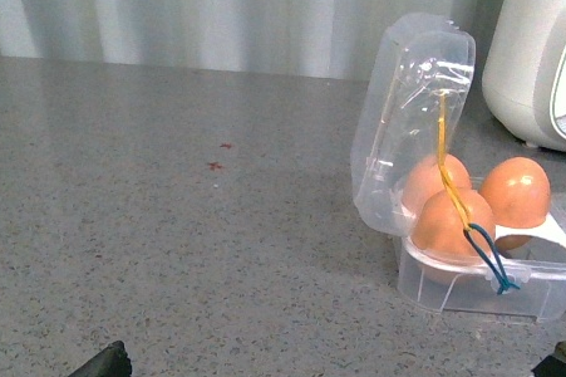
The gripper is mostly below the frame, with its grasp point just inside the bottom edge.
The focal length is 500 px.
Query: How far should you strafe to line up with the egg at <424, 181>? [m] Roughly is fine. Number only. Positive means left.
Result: -0.07
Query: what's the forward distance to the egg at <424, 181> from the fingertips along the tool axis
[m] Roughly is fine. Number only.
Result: 0.18
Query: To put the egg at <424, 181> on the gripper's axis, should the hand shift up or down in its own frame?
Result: down
